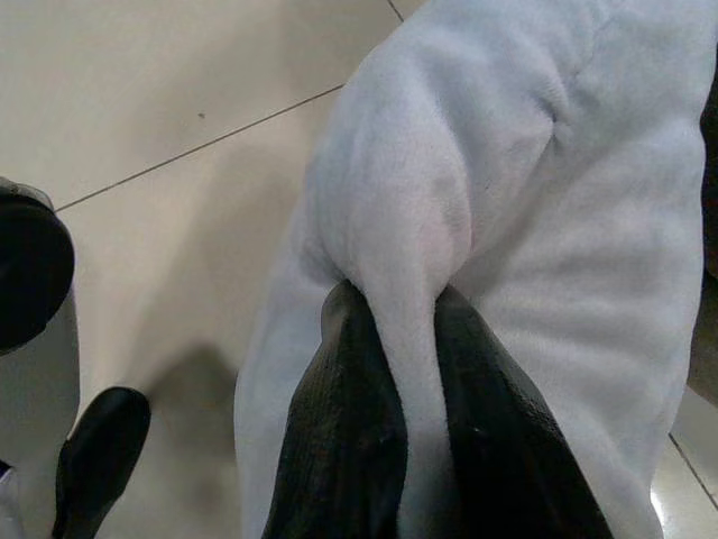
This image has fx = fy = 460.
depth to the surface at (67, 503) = 16 in
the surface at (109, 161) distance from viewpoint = 24 in
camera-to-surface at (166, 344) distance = 22 in
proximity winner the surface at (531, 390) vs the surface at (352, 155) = the surface at (531, 390)
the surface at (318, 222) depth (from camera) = 4 in
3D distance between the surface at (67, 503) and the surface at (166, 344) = 7 in
